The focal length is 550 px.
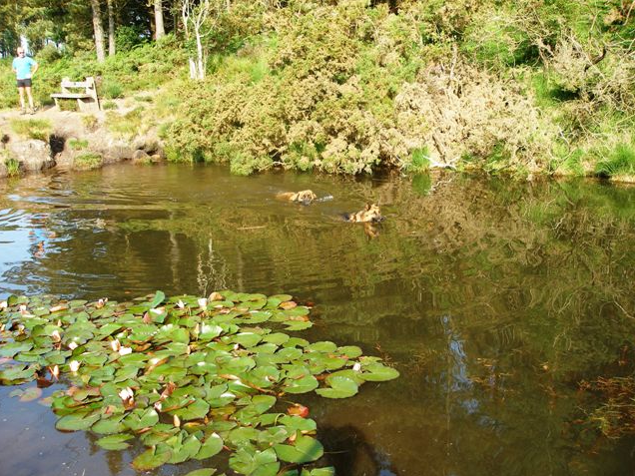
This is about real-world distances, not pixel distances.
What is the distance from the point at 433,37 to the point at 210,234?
10679 mm

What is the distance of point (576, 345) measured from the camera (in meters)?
5.19

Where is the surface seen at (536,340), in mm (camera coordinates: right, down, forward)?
(2126, 998, 5312)

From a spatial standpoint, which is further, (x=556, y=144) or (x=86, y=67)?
(x=86, y=67)

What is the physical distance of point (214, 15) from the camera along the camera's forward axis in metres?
22.4

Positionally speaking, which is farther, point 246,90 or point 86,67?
point 86,67

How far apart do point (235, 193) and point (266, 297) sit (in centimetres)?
645

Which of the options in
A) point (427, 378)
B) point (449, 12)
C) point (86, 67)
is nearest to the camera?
point (427, 378)

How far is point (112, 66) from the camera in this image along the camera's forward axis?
23.3 metres

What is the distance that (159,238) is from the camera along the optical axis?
886 cm

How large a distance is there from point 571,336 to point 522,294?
116 centimetres

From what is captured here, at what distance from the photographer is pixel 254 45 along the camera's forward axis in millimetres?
21284

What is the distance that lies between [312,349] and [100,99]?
699 inches

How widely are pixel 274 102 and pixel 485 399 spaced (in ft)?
37.4

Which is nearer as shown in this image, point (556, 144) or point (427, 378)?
point (427, 378)

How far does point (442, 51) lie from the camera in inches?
627

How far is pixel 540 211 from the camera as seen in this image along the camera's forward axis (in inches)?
417

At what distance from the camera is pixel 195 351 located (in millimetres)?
5009

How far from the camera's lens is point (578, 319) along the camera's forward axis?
574 cm

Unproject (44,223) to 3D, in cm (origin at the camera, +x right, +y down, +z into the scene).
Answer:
(-486, -27, 973)

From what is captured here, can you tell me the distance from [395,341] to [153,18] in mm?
29571

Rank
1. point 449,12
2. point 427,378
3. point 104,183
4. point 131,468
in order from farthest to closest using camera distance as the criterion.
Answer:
point 449,12 → point 104,183 → point 427,378 → point 131,468

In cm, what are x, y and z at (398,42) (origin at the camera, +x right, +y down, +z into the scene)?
(242, -583, 1631)
